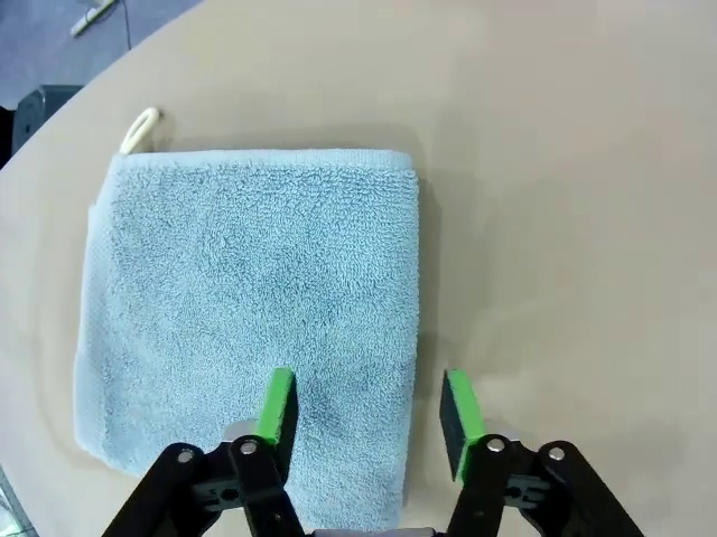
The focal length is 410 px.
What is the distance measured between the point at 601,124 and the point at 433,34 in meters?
0.076

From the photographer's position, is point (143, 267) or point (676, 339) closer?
point (676, 339)

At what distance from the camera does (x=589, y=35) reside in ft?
0.400

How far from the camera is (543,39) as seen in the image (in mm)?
128

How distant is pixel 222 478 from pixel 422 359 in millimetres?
97

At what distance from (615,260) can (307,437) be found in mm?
146

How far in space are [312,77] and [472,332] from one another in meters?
0.127

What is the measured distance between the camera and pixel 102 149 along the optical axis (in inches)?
8.16

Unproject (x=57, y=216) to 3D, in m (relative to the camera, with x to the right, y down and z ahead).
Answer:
(-0.219, -0.045, 0.233)

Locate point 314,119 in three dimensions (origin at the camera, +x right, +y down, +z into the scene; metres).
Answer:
(-0.020, -0.068, 0.163)

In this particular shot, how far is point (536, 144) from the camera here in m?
0.138

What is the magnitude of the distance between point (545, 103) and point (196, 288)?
0.168m

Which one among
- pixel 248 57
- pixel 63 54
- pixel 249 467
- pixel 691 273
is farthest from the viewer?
pixel 63 54

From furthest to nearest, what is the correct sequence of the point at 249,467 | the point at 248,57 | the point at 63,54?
the point at 63,54 > the point at 248,57 > the point at 249,467

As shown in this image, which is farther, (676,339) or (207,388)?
(207,388)

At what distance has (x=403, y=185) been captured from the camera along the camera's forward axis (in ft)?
0.470

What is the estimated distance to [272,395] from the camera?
132 millimetres

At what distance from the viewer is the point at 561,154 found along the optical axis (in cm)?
13.5

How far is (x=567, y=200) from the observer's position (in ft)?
0.452

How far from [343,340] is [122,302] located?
12.1cm

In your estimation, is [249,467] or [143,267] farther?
[143,267]

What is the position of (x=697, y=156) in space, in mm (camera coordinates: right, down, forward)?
(135, -49, 116)

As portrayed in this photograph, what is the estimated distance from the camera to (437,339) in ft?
0.535
